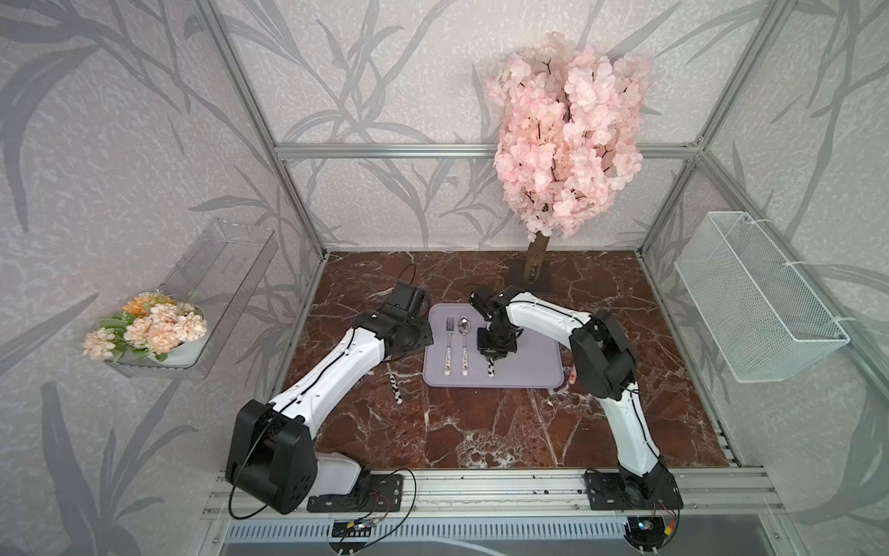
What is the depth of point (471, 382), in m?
0.92
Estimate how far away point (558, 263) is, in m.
1.20
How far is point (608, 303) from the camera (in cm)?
108.5
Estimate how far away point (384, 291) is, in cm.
111.9
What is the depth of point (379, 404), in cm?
88.2
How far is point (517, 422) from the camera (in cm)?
85.3
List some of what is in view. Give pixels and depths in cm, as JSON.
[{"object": "white cartoon handle spoon", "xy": [464, 322], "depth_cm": 100.9}, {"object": "cow pattern handle fork", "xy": [398, 400], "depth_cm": 87.4}, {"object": "white cartoon handle fork", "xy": [450, 324], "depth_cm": 102.9}, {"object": "dark metal tree base", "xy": [516, 270], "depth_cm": 117.3}]
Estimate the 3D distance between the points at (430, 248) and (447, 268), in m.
0.14
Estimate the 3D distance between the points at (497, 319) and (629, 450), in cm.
34.5
